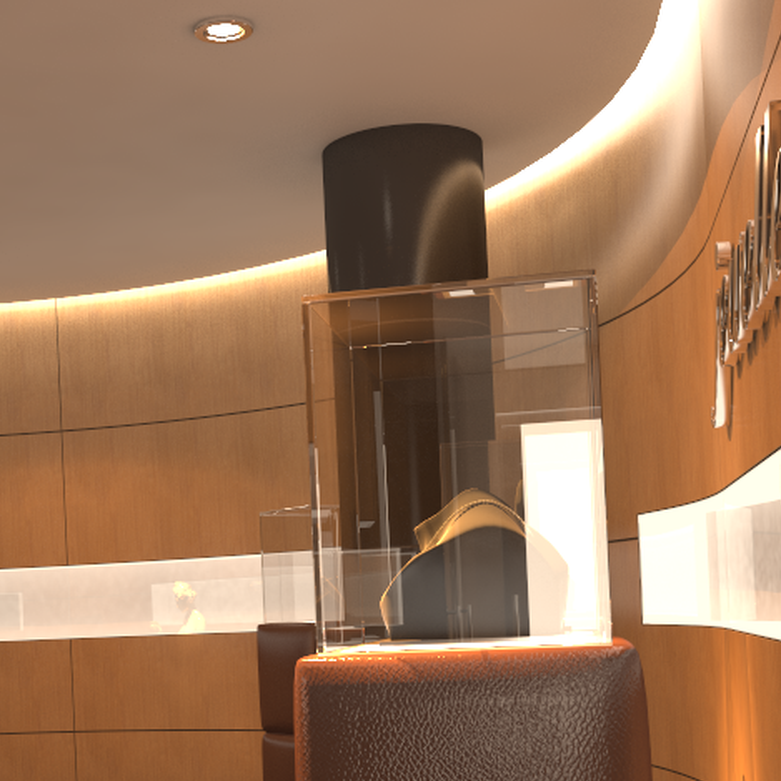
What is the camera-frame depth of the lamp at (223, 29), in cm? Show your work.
Opposite edges: (194, 30), (252, 30)
Actual size across the view ≈ 17.5 cm
Size in the image = 252 - 194 = 58 px
Focal length ≈ 1480 px
Depth = focal length · actual size / size in the image = 1480 · 17.5 / 58 = 446.6 cm
